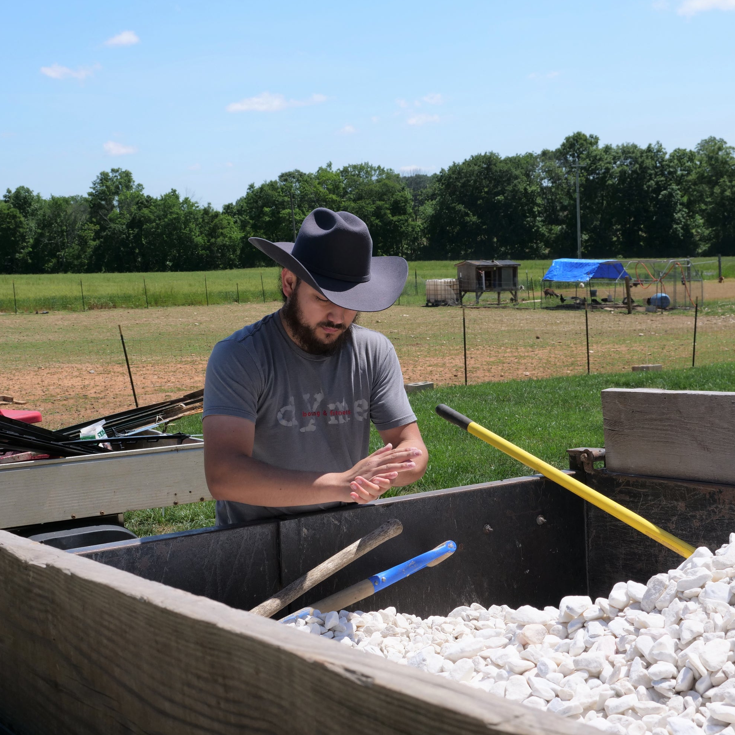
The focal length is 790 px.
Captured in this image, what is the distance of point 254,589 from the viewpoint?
7.60 feet

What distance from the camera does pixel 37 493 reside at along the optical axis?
3.21 metres

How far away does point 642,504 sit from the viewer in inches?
116

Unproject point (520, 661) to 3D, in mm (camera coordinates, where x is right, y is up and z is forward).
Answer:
(392, -755, 2043)

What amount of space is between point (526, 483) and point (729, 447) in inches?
27.7

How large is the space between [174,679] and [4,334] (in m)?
28.8

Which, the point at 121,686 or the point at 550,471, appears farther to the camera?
the point at 550,471

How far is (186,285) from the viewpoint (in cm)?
5482

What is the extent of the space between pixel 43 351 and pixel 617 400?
836 inches

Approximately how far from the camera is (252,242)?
9.02 ft

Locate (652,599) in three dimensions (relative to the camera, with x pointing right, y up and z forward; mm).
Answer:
(783, -636, 2182)

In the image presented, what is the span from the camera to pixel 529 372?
594 inches

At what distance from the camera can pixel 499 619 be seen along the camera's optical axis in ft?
8.01

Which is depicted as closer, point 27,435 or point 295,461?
point 295,461

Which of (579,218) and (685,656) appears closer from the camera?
(685,656)

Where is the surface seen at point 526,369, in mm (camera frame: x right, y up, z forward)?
(3114, -33, 15598)

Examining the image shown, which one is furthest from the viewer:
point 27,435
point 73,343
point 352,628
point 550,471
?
point 73,343

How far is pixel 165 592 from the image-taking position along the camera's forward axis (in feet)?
3.85

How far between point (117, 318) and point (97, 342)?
992cm

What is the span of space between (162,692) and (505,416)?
800 centimetres

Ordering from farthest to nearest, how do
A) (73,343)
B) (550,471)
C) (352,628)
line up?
(73,343) > (550,471) > (352,628)

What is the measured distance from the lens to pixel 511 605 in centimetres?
283

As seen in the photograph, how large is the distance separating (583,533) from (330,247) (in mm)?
1461
